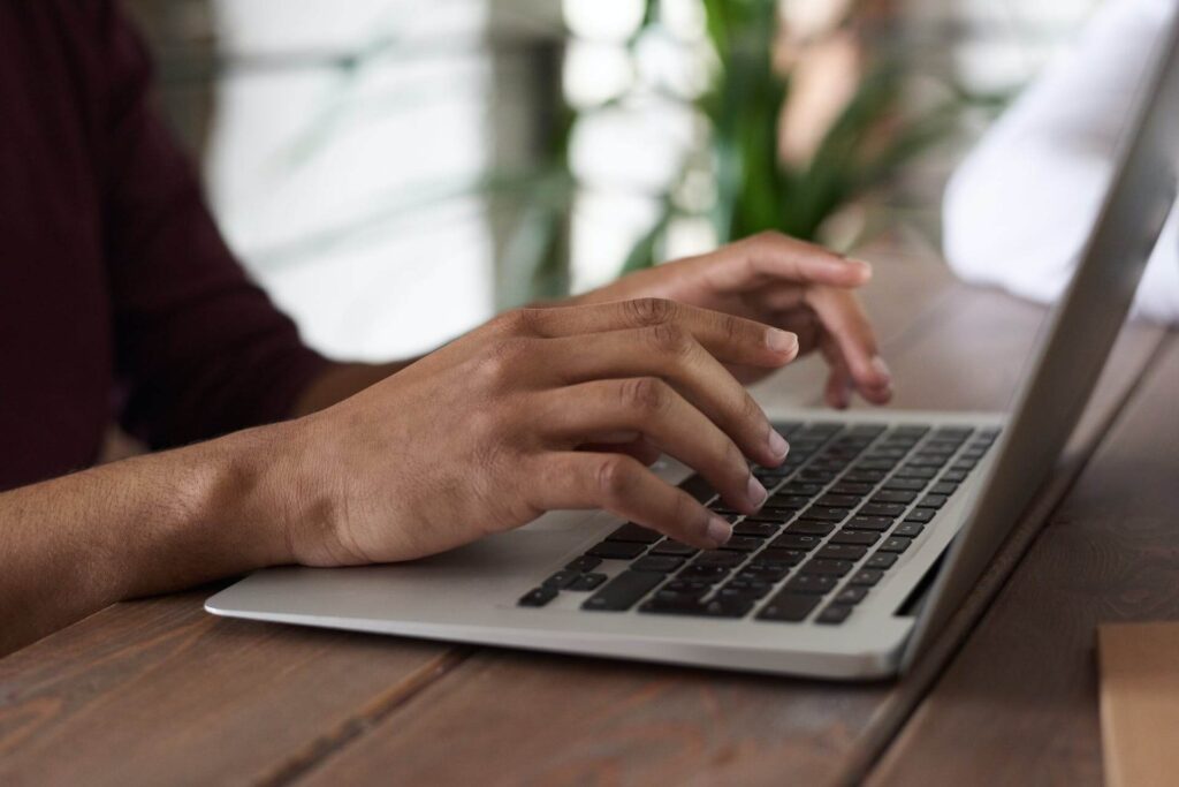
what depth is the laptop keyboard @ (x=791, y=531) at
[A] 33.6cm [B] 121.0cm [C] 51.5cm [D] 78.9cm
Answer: D
